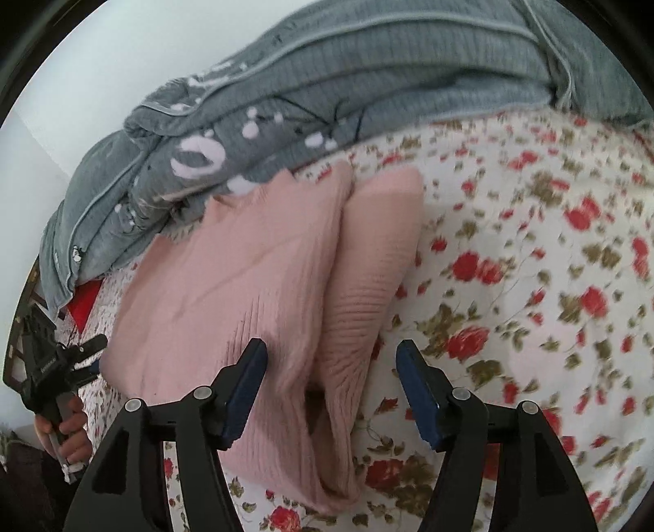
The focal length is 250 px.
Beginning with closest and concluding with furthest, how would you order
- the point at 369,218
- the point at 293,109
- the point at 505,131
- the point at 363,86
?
the point at 369,218
the point at 505,131
the point at 363,86
the point at 293,109

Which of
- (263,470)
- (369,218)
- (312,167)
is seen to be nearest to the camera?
(263,470)

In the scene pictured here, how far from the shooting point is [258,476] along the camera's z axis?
8.9 centimetres

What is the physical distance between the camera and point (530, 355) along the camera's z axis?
89mm

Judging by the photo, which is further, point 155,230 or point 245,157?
point 155,230

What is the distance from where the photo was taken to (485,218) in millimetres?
141

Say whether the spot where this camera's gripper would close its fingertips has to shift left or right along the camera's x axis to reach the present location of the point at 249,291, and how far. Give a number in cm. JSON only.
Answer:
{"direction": "left", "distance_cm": 5.0}

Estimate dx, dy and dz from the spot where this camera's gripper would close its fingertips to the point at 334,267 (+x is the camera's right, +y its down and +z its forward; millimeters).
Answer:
(1, -42, 2)

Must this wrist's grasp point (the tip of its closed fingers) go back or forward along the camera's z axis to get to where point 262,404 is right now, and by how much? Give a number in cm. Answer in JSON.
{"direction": "back", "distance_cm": 2.8}

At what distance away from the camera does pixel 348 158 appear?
24.3cm

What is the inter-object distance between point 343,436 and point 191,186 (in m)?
0.359

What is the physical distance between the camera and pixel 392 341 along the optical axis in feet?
0.431

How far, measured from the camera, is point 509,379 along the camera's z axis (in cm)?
8.9

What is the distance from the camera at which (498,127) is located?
17.2cm

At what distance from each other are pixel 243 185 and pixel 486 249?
290 mm

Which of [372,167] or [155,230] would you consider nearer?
[372,167]

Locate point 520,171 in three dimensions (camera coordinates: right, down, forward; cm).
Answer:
(14.8, -8.4, 14.3)

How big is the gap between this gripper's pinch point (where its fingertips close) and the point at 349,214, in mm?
76

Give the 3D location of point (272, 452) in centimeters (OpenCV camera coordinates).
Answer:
(-2.6, 7.7, 9.0)

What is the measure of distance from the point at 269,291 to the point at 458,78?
0.278 metres

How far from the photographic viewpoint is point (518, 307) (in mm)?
105

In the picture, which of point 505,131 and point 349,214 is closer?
point 349,214

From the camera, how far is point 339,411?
10.4 cm

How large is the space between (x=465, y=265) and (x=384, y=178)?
72 mm

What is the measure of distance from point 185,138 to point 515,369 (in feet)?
1.377

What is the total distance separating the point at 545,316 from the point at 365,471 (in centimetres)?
12.0

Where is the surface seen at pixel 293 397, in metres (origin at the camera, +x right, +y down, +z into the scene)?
(-0.016, 0.051, 0.098)
